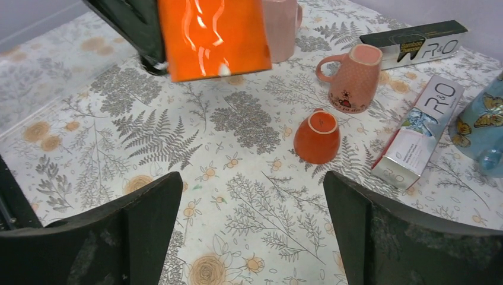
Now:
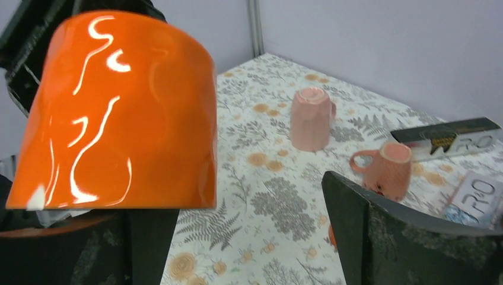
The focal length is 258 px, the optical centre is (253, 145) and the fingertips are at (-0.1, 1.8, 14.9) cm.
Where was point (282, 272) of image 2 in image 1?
[246, 185]
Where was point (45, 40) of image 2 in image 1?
out of view
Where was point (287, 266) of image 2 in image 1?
[252, 179]
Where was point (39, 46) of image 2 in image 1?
out of view
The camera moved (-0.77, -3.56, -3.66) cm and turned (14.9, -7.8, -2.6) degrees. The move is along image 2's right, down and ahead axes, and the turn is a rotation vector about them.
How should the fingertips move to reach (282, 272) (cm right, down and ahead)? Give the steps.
Match in image 1: (246, 185)
Lens distortion: small, but the point shifts too little to triangulate reliably
Depth by eye ≈ 35.6 cm
Right of the camera ≈ 3.9 cm
Down from the camera ≈ 17.7 cm
Offset = (right, down, depth) - fingertips = (3.9, 17.7, 35.6) - (-0.1, 1.8, 14.9) = (4.0, 15.9, 20.7) cm
Between the fingers? no
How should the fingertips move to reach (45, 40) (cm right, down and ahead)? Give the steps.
Match in image 1: out of view, so can't triangulate
Depth by eye ≈ 16.5 cm
Right of the camera ≈ -13.5 cm
Down from the camera ≈ -6.8 cm
Offset = (right, down, depth) - fingertips = (-13.5, -6.8, 16.5) - (-0.1, 1.8, 14.9) = (-13.4, -8.6, 1.6) cm
Between the fingers? no
